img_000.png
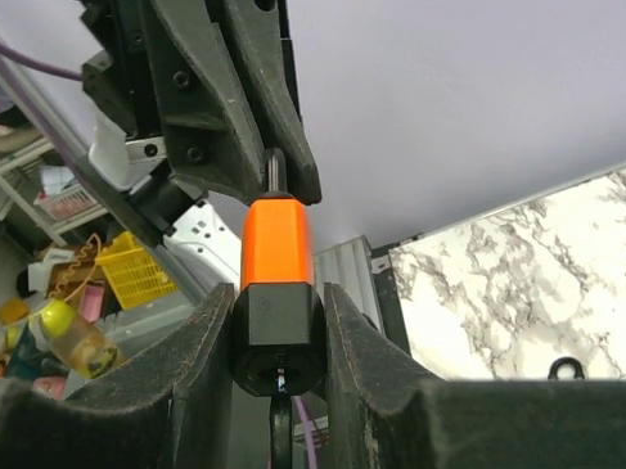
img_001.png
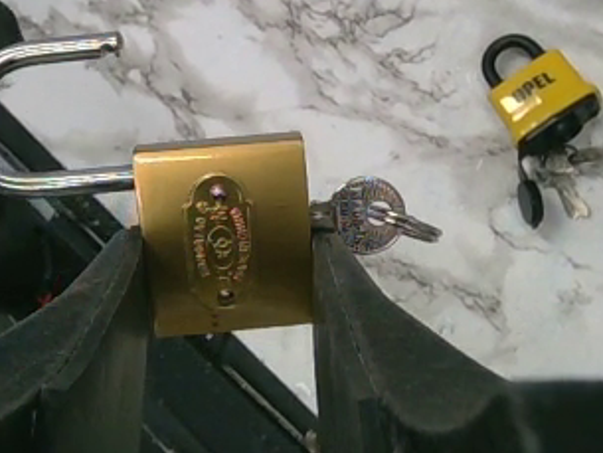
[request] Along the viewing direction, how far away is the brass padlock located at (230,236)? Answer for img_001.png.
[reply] 13.9 centimetres
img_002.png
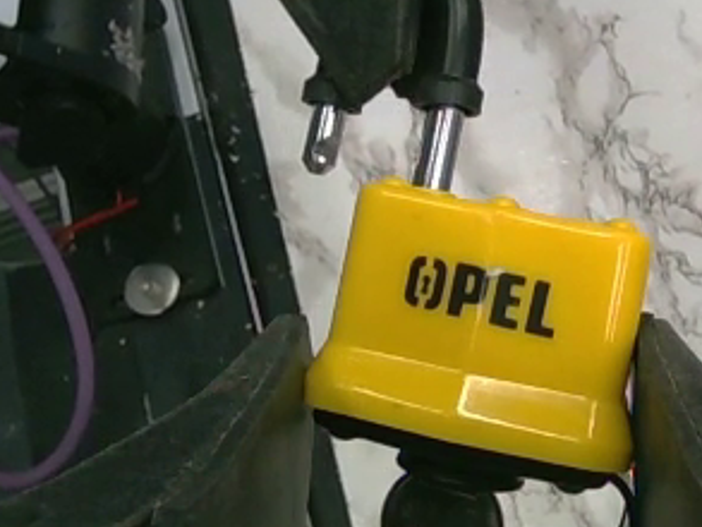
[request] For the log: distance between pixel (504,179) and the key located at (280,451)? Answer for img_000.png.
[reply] 75.8 centimetres
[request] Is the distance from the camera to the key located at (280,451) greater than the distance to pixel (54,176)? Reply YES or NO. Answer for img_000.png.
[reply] NO
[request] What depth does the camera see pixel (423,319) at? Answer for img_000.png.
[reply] 68.3 centimetres
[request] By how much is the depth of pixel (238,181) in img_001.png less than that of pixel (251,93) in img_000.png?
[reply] 3.1 centimetres
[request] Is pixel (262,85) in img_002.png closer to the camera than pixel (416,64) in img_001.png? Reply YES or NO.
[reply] NO
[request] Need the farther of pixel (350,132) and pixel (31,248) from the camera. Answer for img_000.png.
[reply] pixel (31,248)
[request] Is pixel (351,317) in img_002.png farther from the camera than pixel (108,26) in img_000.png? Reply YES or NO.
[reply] NO
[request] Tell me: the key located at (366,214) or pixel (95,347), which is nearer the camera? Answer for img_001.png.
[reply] pixel (95,347)
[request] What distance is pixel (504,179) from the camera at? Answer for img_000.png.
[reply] 78.5 centimetres
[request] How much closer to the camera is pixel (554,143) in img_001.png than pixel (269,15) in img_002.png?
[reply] 17.7 centimetres
